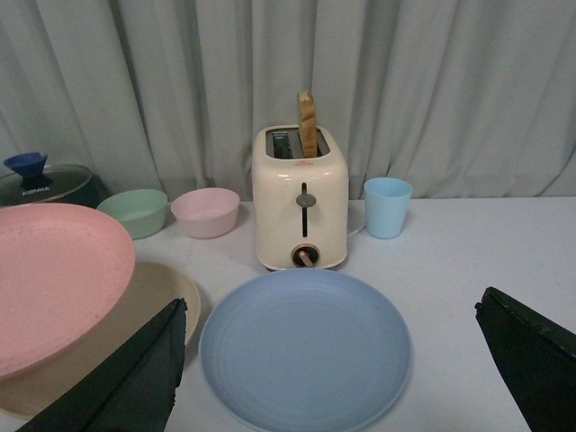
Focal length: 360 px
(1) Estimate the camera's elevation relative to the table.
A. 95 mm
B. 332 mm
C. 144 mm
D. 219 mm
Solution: B
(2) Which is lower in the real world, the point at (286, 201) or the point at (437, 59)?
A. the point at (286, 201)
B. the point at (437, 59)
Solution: A
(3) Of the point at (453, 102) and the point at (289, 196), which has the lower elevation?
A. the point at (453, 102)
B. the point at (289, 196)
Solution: B
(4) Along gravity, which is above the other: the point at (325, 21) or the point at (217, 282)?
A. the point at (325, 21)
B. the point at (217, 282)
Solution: A
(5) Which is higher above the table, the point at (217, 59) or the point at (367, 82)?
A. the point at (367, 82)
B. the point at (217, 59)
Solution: B
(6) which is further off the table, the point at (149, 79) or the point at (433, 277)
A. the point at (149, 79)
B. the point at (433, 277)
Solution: A
